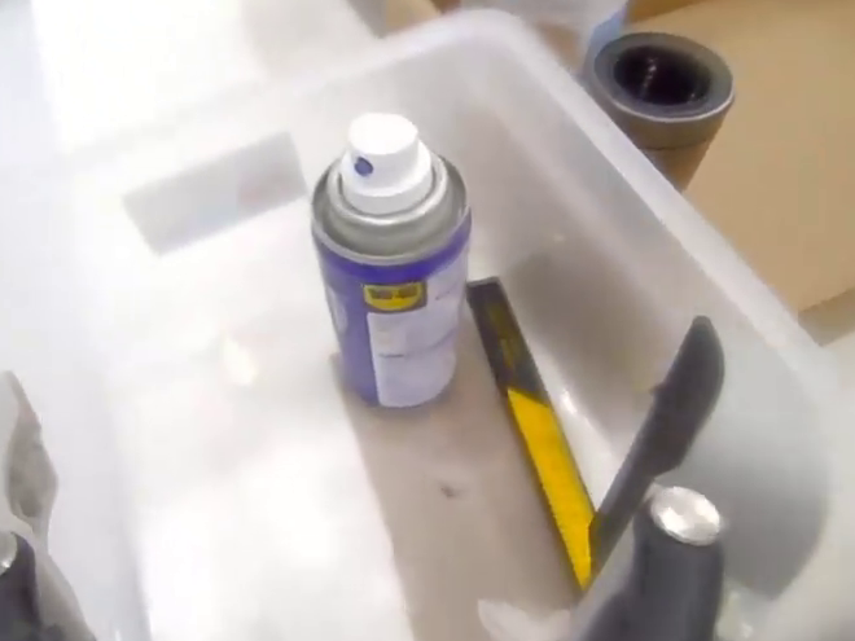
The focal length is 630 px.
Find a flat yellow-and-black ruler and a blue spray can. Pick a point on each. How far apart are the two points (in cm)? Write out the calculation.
Flat yellow-and-black ruler: at (538, 430), depth ~ 22.1 cm
Blue spray can: at (389, 277), depth ~ 16.5 cm
Gap in the image plane ~ 7.5 cm
Depth gap = 22.1 - 16.5 = 5.6 cm
Distance = sqrt(gap in the image plane**2 + depth gap**2) = sqrt(7.5**2 + 5.6**2) = 9.4 cm
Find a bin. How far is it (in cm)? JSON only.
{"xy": [740, 297], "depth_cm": 14.0}
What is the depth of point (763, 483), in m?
0.081
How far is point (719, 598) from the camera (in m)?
0.072
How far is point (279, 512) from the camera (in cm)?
22.5
